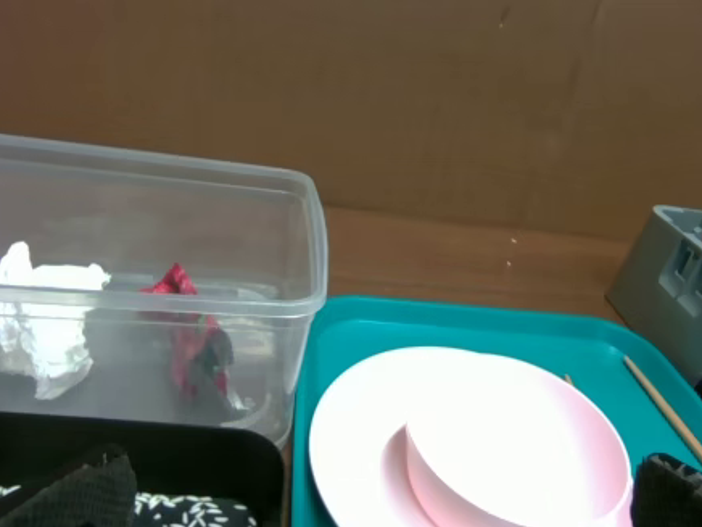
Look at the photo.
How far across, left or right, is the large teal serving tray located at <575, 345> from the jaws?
6.4 in right

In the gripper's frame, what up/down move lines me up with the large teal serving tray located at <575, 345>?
6.7 in down

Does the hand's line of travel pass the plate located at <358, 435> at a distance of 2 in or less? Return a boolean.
false

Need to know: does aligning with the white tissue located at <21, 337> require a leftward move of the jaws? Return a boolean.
true

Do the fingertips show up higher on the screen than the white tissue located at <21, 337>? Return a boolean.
false

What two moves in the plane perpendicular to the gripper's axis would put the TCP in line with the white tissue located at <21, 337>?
6.6 in left, 2.0 in down

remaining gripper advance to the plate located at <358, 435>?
6.5 in

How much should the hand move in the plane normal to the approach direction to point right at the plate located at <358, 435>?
0.6 in left, 5.4 in down

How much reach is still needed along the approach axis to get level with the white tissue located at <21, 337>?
5.2 in

